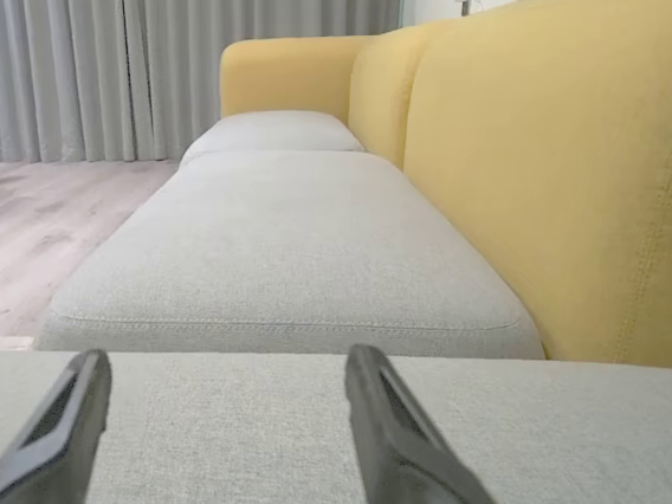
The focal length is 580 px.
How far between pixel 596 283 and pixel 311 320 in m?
0.276

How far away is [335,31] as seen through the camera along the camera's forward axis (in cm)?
349.8

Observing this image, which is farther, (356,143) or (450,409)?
(356,143)

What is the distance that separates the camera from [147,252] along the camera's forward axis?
70.9 cm

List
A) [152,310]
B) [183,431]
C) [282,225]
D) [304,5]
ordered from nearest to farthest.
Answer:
1. [183,431]
2. [152,310]
3. [282,225]
4. [304,5]

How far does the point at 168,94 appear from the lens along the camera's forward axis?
3499 millimetres

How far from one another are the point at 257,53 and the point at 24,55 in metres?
1.641

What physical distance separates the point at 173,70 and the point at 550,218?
3171mm

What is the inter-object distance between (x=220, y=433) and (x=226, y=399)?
0.144 ft

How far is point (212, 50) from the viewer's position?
345.8cm

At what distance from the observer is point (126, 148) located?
355.7 centimetres

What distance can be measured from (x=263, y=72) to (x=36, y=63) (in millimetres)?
1618

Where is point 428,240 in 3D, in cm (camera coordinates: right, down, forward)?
(12.0, -1.3, 82.5)

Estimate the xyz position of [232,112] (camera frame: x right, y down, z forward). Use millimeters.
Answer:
(-493, -656, 2810)

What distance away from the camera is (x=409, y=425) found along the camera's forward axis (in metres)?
0.089

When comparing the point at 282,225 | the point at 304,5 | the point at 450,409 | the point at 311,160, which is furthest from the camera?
the point at 304,5

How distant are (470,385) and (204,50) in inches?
133.76

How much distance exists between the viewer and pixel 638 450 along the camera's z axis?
0.353 m

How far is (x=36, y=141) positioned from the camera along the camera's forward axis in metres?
3.486

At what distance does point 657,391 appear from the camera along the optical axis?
0.444m

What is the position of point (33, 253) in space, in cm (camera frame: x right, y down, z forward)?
(-98.3, -0.3, 178.1)

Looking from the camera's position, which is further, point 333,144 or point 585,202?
point 333,144

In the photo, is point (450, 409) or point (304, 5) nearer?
point (450, 409)
